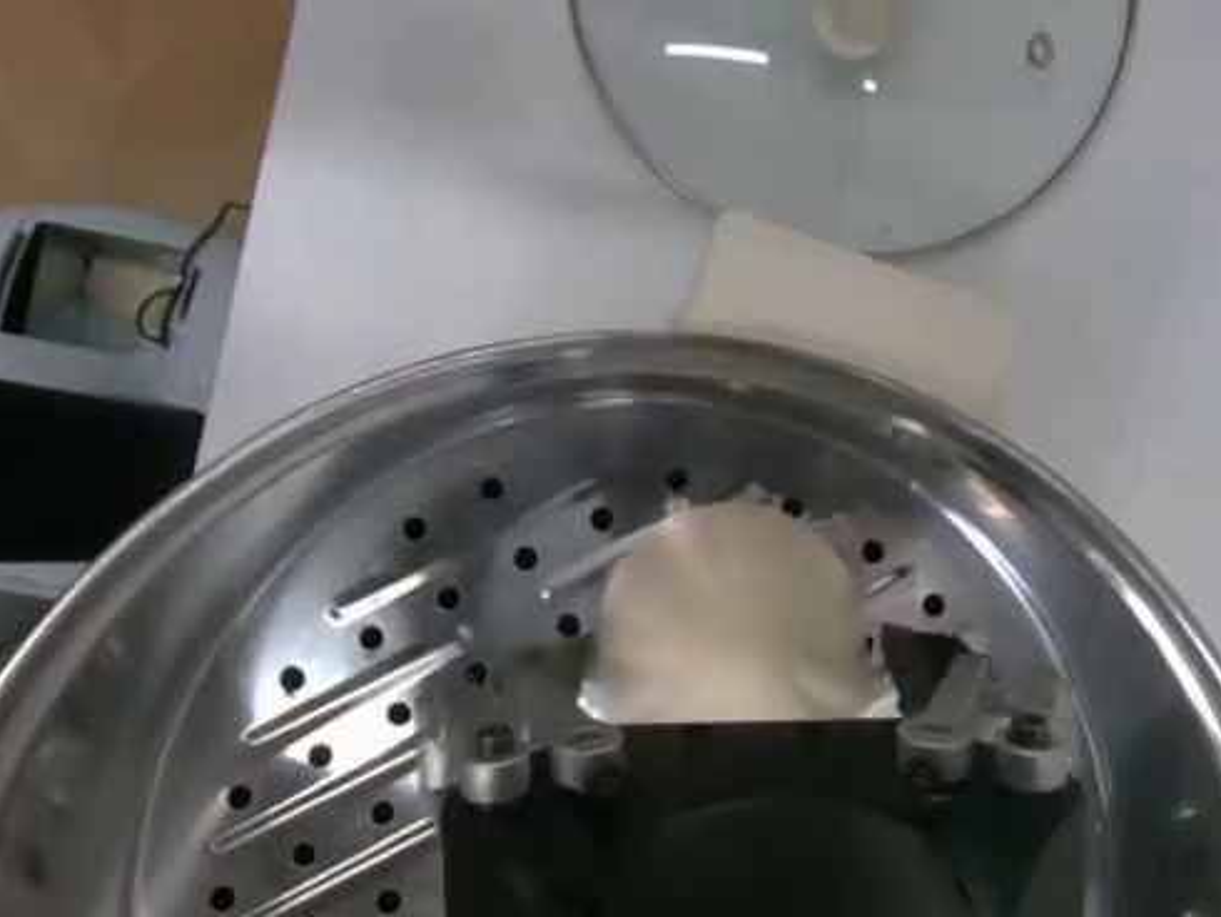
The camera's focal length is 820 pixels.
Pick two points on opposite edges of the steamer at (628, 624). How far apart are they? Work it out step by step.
True span ≈ 26.5 cm
Endpoints: (43, 624), (1197, 624)
Span in pixels = 1197 − 43 = 1154 px
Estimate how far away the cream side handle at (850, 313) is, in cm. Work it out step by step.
True span ≈ 7.5 cm
Endpoints: (704, 268), (1009, 362)
Span in pixels = √((1009 − 704)² + (362 − 268)²) = 319 px
Depth = focal length × true span ÷ span in pixels = 820 × 7.5 ÷ 319 = 19.3 cm
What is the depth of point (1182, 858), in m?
0.207
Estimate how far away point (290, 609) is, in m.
0.232
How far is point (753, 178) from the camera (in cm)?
40.2
